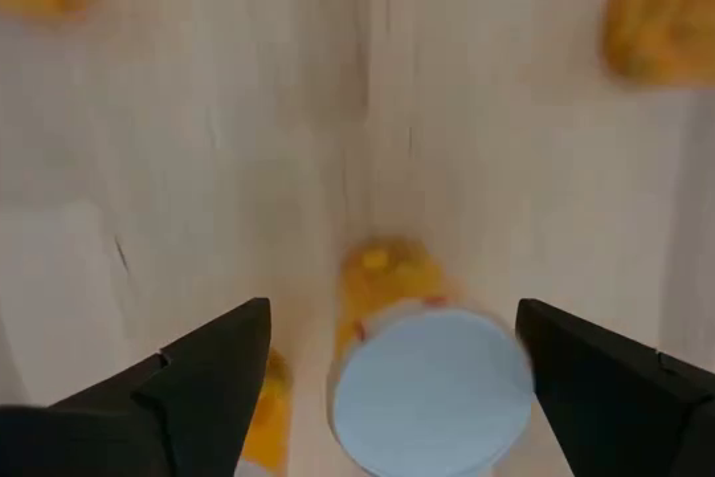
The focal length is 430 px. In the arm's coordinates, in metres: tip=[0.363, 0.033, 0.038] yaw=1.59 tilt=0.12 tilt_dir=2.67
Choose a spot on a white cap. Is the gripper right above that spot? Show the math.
White cap: pixel (433, 388)
Going straight down, the gripper lands at: (400, 314)
Gap right in the picture ≈ 0.004 m
Gap up in the picture ≈ -0.008 m
Picture right, in the arm's axes = (cos(yaw), sin(yaw)) = (cos(1.59), sin(1.59)) = (-0.019, 1.000)
Picture up, in the arm's axes = (-sin(yaw), cos(yaw)) = (-1.000, -0.019)
Move = gap right · picture right + gap up · picture up = 0.004 · (-0.019, 1.000) + (-0.008) · (-1.000, -0.019) = (0.008, 0.004) m
New position = tip + move = (0.363, 0.033) + (0.008, 0.004) = (0.371, 0.037) m
Length of the move = √(0.008² + 0.004²) = 0.009 m
Lined up (within 0.02 m)? 0.009 < 0.02, so yes
